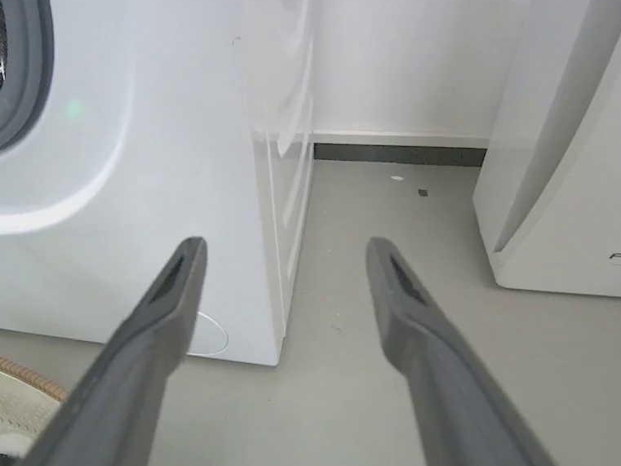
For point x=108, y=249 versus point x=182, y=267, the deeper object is point x=108, y=249.
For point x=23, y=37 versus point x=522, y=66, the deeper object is point x=522, y=66.
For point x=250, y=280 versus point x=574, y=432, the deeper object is point x=574, y=432.
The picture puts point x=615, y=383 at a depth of 0.528 m.
